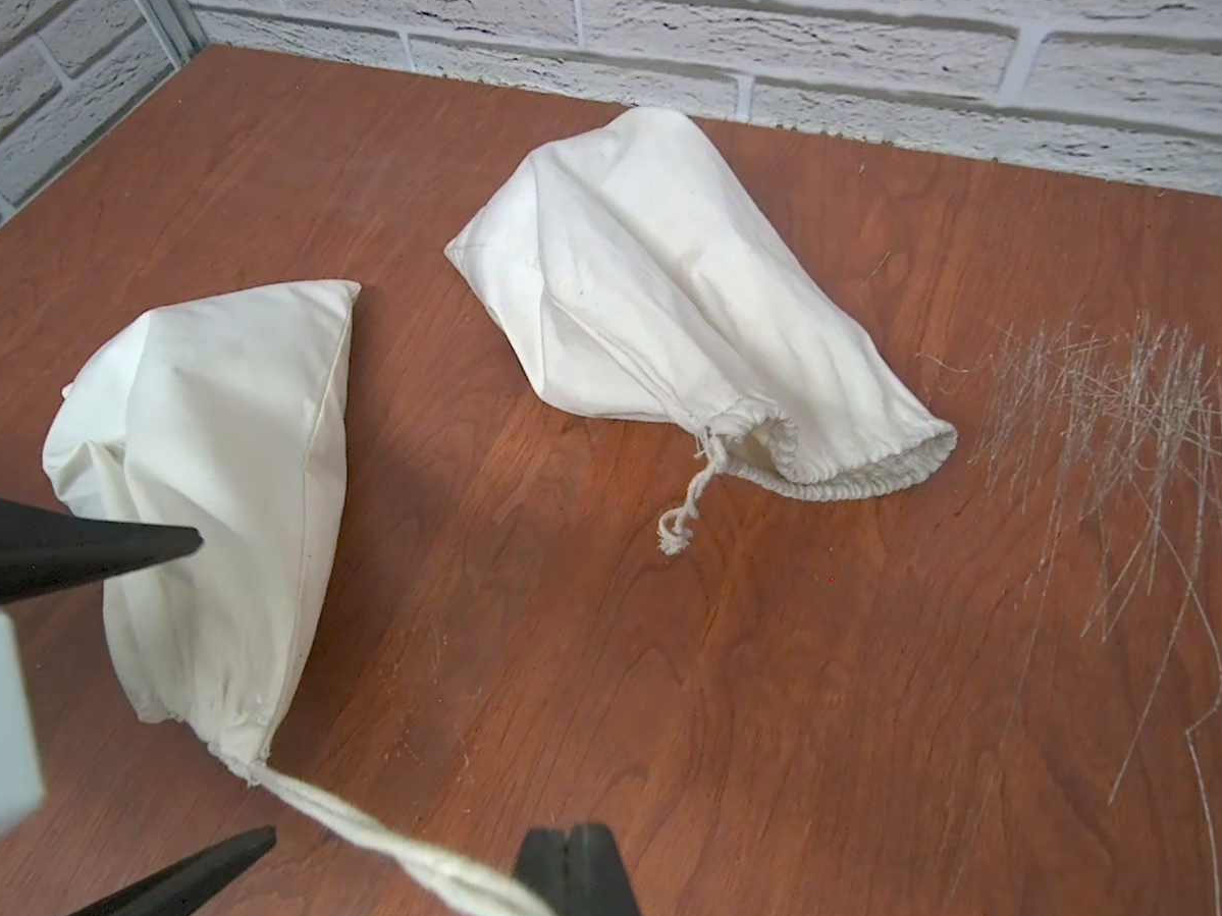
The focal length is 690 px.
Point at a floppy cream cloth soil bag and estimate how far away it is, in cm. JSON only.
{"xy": [643, 288], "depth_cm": 30.8}
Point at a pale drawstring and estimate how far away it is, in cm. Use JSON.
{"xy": [678, 534], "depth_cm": 33.4}
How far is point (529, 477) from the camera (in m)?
0.380
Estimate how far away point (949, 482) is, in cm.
34.1
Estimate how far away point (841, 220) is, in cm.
44.9
